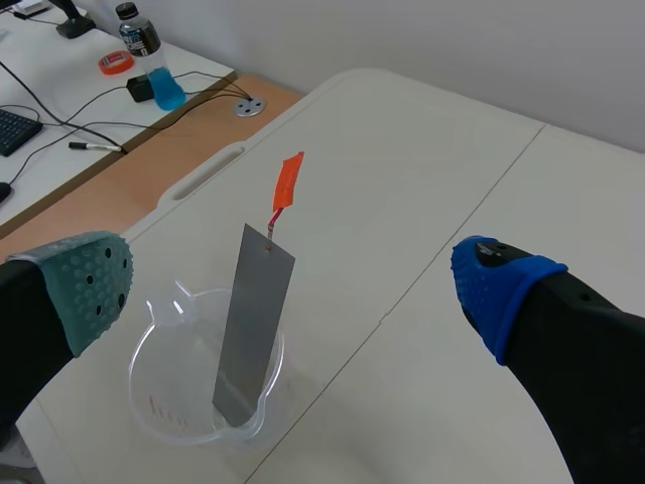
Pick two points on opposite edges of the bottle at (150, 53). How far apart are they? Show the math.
Actual size ≈ 6.3 cm
Endpoints: (136, 61), (161, 49)
Size in pixels = sqrt((161 - 136)^2 + (61 - 49)^2) = 28 px
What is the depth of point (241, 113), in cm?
89.9
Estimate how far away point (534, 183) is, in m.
0.384
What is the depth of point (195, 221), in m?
0.409
